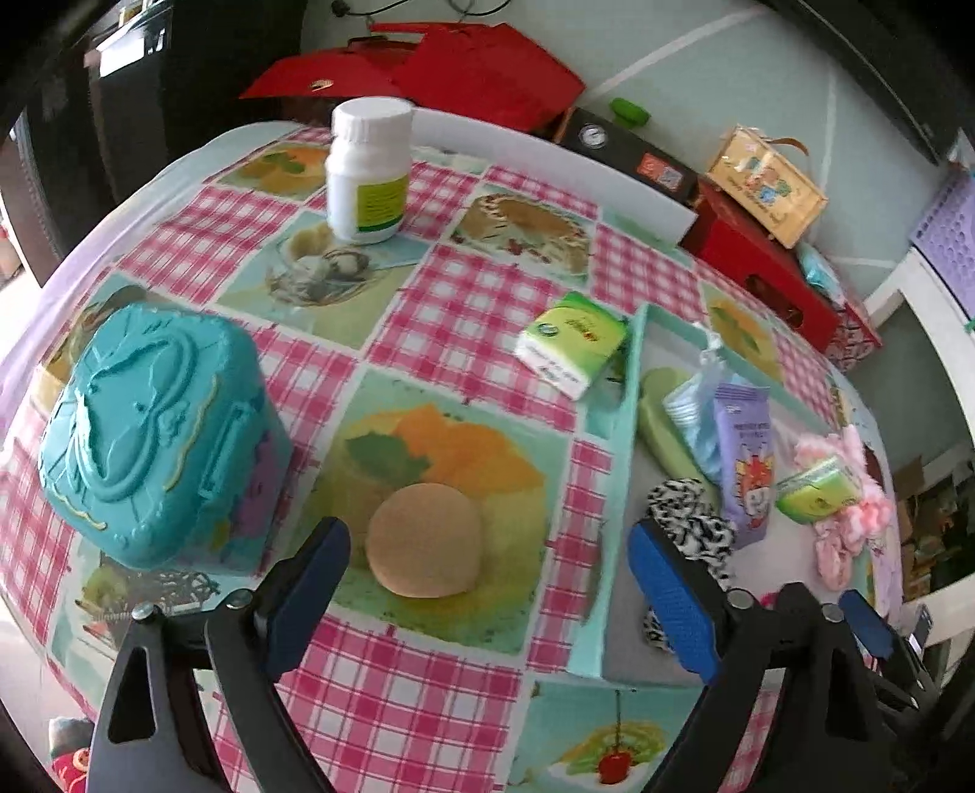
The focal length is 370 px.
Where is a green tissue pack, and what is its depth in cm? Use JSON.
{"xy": [570, 342], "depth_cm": 20.1}
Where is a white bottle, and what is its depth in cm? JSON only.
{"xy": [369, 171], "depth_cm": 18.5}
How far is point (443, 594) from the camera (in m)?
0.143
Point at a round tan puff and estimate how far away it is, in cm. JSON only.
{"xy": [424, 540], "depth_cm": 14.6}
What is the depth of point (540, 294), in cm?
25.2
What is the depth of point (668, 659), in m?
0.148
